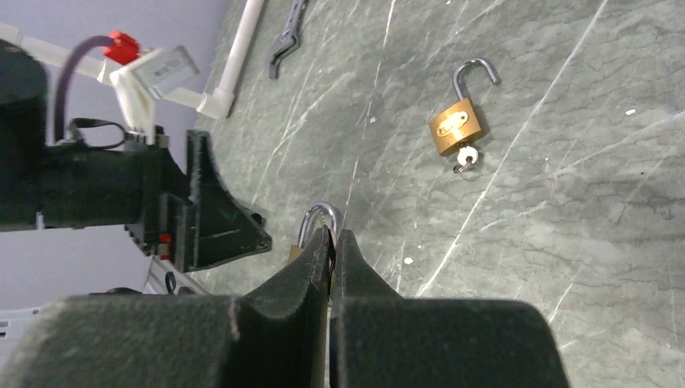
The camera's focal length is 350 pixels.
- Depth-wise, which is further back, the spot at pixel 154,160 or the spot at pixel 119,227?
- The spot at pixel 119,227
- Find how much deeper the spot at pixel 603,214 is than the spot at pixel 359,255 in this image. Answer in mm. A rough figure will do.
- Approximately 85 mm
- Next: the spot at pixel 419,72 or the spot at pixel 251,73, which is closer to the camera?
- The spot at pixel 419,72
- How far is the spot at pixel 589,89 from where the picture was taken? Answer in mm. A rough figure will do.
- Approximately 213 mm
